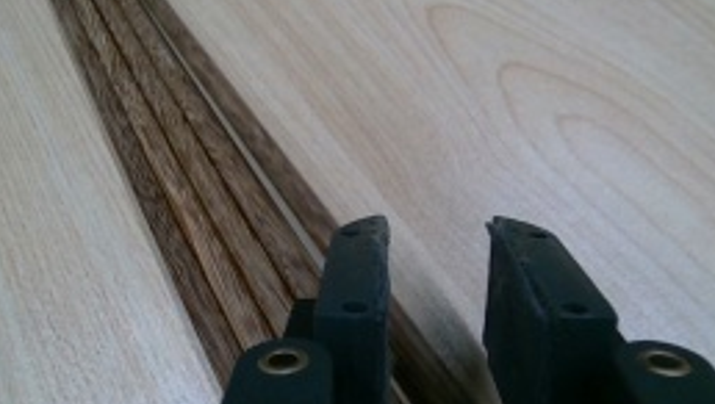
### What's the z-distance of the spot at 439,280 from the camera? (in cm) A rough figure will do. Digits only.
12

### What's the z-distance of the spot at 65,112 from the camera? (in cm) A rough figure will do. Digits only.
17

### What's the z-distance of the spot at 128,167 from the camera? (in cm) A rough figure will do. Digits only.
15

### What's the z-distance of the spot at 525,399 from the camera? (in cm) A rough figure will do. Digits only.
8

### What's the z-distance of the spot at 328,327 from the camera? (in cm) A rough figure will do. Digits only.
7

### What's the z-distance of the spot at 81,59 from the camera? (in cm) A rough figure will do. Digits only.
17

